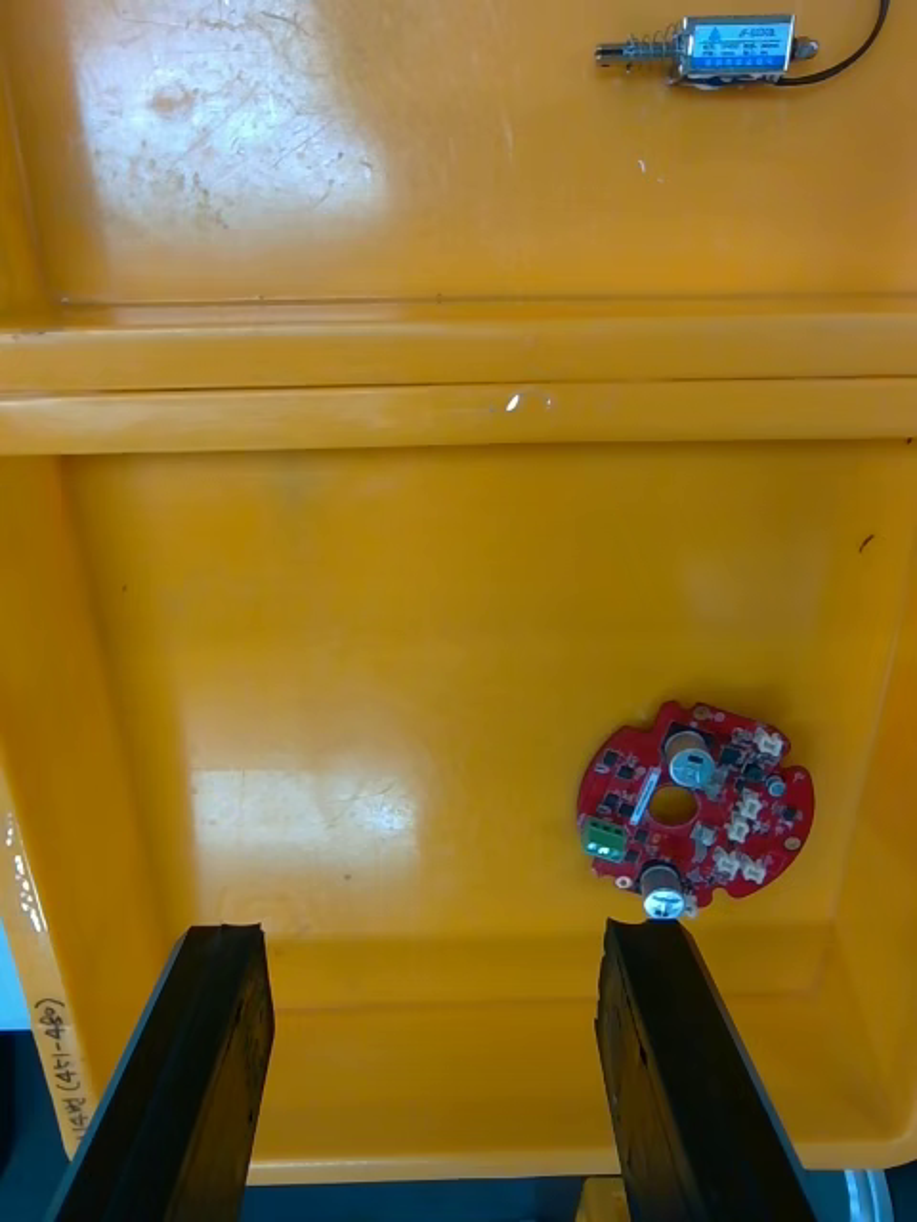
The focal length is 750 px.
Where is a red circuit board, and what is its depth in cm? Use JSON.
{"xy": [753, 816], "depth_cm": 29.2}
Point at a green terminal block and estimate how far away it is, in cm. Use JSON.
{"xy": [597, 837], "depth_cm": 30.0}
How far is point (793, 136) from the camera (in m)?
0.22
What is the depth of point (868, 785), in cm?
30.4
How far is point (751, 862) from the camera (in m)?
0.30
